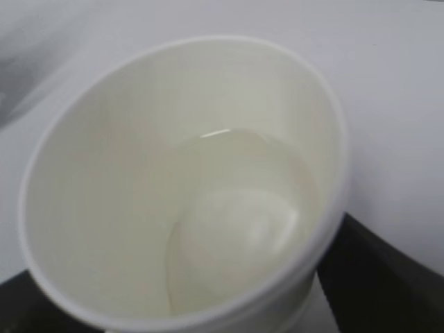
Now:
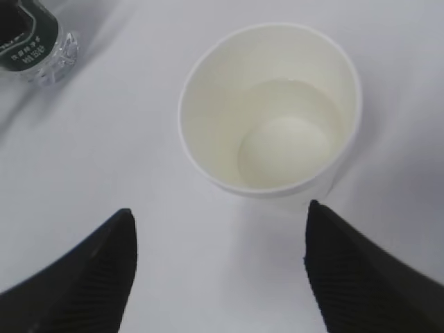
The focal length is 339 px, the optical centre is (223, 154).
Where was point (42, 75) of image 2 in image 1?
out of view
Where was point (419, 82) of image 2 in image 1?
[408, 152]
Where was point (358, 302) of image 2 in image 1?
on the gripper
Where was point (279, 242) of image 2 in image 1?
out of view
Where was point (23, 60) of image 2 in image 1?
out of view
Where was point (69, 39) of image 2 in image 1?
out of view
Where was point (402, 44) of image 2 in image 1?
[381, 108]
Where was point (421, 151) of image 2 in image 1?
[426, 248]
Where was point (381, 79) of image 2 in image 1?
[358, 148]
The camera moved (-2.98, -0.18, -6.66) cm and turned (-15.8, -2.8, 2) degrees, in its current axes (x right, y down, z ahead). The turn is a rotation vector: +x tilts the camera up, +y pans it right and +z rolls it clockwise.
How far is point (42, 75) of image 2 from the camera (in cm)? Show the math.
Same point in image 1: out of view, so can't triangulate
Estimated depth ≈ 28.4 cm
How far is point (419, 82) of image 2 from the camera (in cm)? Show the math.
Same point in image 1: (408, 152)
Lens distortion: small
Without the rotation = (408, 152) rotated by (15.8, 2.8, -2) degrees = (437, 47)
Disparity in y = 47 - 82 = -35 px
Pixels from centre = 47 - 154 = -107 px
Depth = (focal length · move down - pixels from centre · move ahead) / disparity = (339 · (-0.18) - (-107) · (-6.66)) / (-35) = (-61.02 - 712.62) / (-35) = -773.64 / (-35) = 22.1 cm
